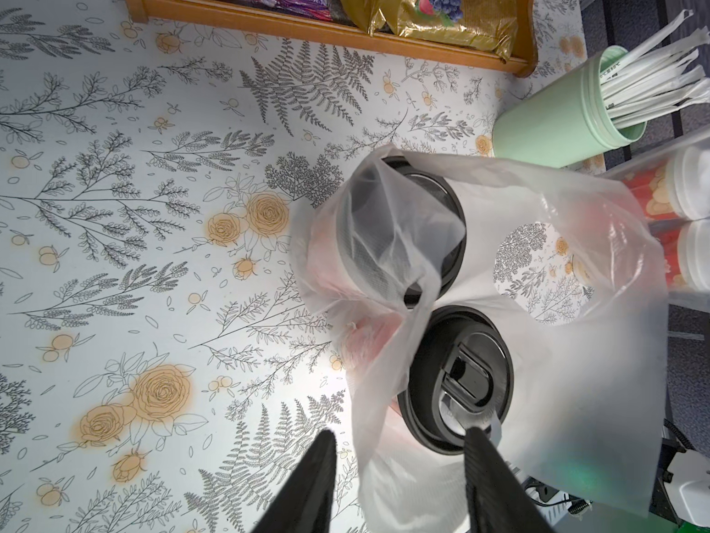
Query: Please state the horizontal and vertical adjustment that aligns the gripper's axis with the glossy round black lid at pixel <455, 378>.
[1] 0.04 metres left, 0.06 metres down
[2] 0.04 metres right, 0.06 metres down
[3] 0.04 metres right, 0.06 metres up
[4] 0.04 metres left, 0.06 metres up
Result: 2
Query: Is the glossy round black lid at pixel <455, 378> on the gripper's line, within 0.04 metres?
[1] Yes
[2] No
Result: 2
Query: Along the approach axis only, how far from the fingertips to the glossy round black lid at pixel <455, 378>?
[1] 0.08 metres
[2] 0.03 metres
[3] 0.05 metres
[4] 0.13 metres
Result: 1
